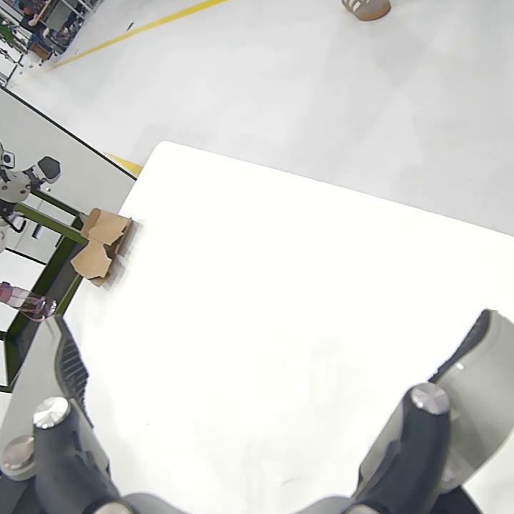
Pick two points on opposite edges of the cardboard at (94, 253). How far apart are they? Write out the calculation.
Actual size ~ 14.3 cm
Endpoints: (84, 277), (112, 213)
Apparent size = sqrt((112 - 84)**2 + (277 - 213)**2) = 70 px
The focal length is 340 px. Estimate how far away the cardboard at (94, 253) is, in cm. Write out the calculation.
Depth = focal length * actual size / apparent size = 340 * 14.3 / 70 = 69.5 cm
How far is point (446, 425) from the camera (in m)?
0.069
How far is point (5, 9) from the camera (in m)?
4.204
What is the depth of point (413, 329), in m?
0.303
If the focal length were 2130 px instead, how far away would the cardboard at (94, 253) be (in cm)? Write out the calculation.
Depth = focal length * actual size / apparent size = 2130 * 14.3 / 70 = 435.1 cm
